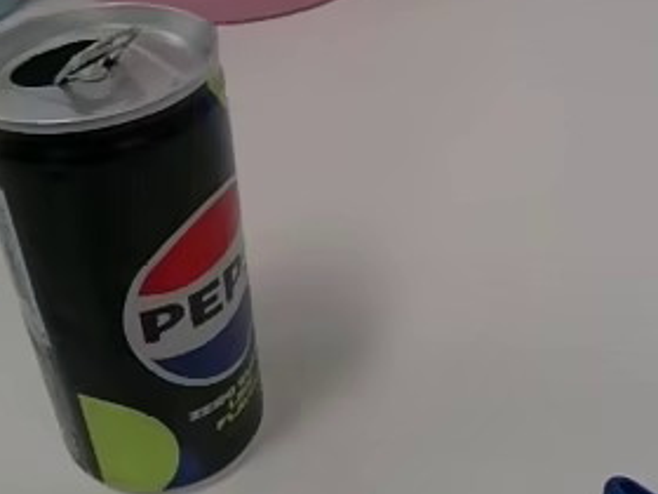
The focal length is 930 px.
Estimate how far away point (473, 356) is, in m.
0.247
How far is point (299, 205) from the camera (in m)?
0.312
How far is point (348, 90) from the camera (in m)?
0.374
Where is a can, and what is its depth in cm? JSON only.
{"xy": [128, 252], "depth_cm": 17.7}
